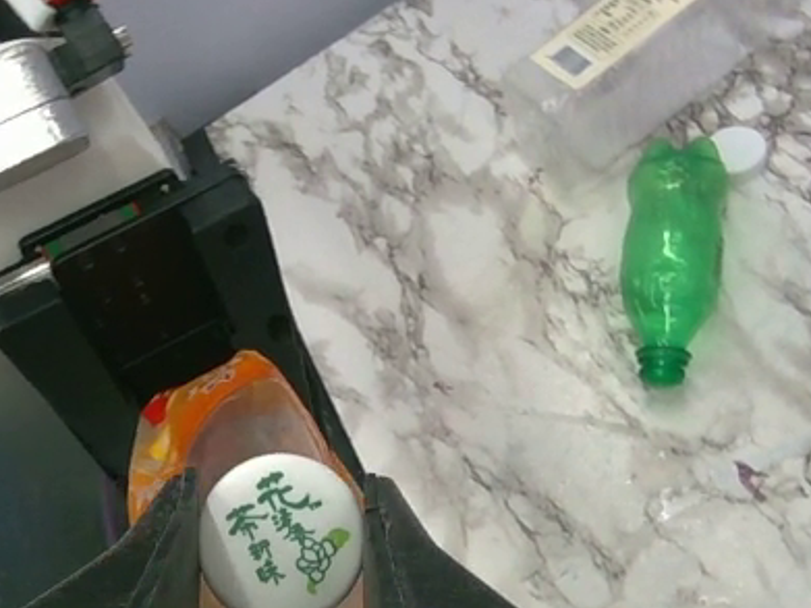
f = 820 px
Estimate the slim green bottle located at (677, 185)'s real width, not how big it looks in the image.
5.8 centimeters
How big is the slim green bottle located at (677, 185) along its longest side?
15.4 centimeters
